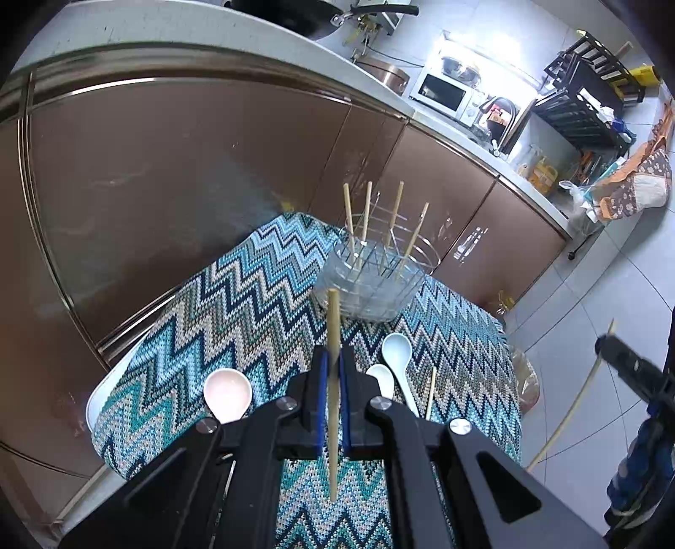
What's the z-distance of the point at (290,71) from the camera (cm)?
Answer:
26 cm
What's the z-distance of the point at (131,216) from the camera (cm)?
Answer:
21 cm
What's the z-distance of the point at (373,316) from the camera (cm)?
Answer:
39 cm
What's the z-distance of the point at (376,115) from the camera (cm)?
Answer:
62 cm
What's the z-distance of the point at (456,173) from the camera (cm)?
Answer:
94 cm
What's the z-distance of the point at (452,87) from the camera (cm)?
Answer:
108 cm
